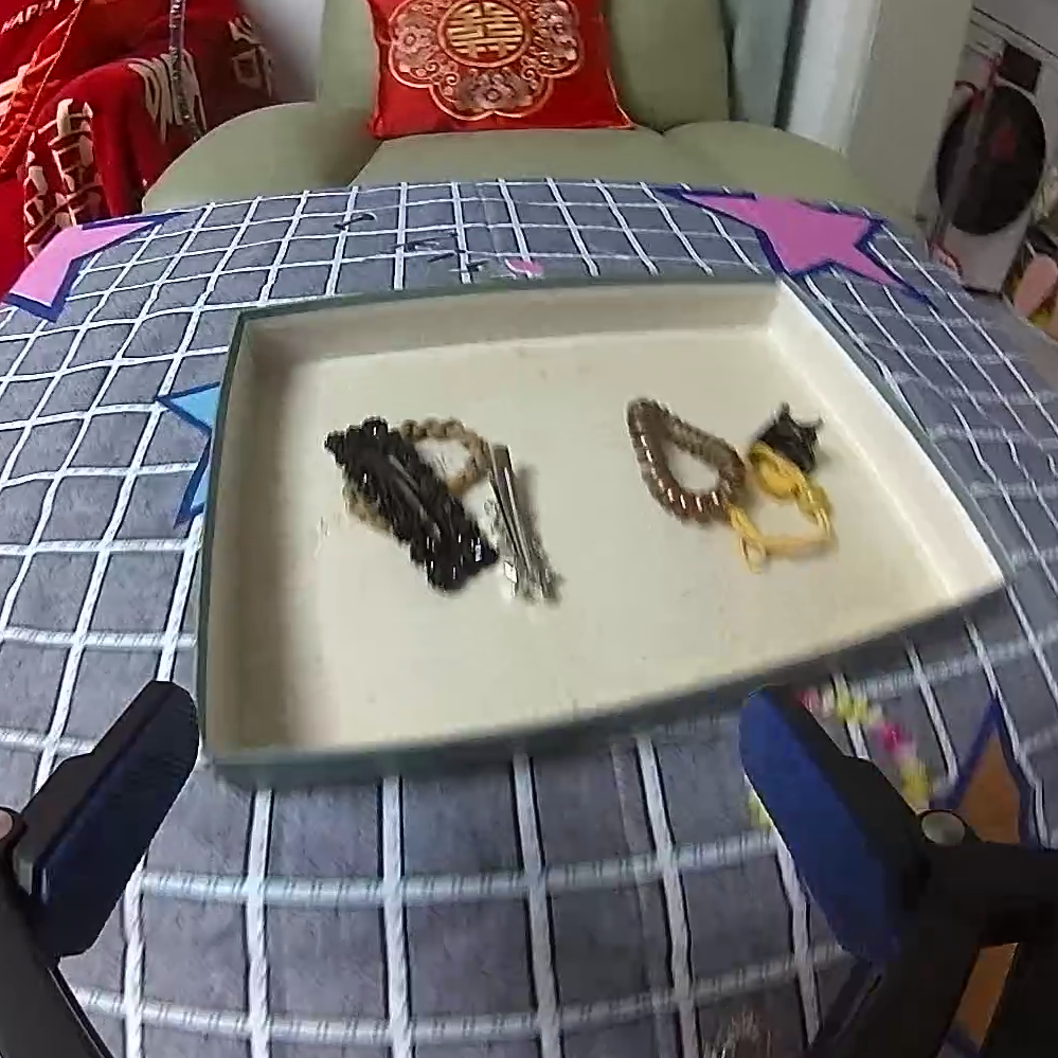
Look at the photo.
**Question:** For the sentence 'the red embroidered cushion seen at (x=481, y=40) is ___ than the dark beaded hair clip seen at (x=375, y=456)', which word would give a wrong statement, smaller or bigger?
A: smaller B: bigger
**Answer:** A

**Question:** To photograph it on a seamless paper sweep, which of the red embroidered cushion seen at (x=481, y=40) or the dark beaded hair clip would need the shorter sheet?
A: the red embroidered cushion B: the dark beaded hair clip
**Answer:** B

